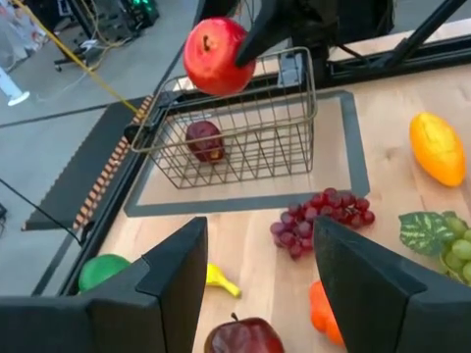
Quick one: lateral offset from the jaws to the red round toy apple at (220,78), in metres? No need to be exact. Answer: 0.02 m left or so.
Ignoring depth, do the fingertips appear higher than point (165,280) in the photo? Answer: Yes.
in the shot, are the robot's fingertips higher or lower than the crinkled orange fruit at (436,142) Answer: The robot's fingertips are lower in the shot.
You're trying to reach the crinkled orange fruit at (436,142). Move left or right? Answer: From what I can see, right.
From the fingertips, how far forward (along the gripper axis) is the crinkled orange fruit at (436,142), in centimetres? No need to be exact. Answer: Approx. 30 cm.
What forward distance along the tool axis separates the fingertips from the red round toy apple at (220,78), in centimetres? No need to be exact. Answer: Still 25 cm.
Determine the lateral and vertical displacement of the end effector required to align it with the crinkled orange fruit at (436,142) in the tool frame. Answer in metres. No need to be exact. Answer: Move the gripper 0.25 m right and 0.04 m down.
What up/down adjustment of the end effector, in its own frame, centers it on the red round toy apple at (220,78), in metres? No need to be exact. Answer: For the arm to point straight at the red round toy apple at (220,78), its up/down shift in gripper coordinates is 0.04 m up.
